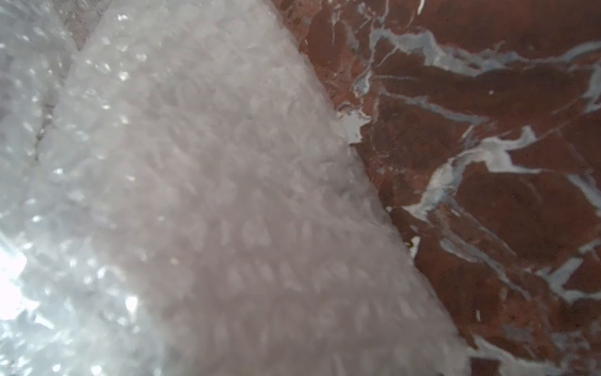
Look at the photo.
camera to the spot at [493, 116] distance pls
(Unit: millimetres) About 111 mm.
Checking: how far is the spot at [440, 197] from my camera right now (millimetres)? About 119 mm.
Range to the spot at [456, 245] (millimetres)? About 117 mm.
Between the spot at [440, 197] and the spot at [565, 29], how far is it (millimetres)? About 56 mm.
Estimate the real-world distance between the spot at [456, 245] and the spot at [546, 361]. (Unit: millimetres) About 37 mm.
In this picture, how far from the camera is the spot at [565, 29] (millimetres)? About 101 mm.
